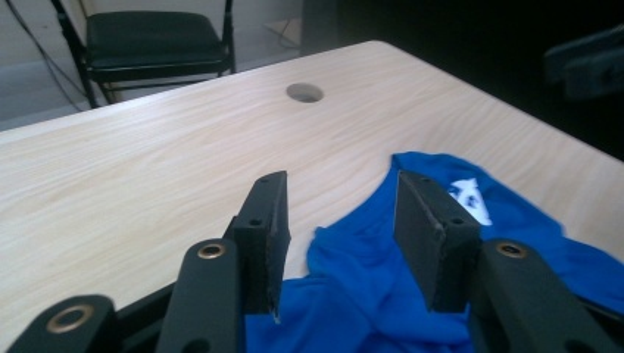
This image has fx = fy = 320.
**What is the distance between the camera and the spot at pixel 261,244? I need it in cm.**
7.2 cm

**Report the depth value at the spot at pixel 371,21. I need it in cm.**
124.6 cm

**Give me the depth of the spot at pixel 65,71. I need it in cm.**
111.7 cm

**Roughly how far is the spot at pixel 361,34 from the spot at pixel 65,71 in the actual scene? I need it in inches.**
43.9 in

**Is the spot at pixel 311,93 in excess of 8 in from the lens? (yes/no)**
yes

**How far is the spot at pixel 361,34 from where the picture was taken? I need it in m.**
1.320 m

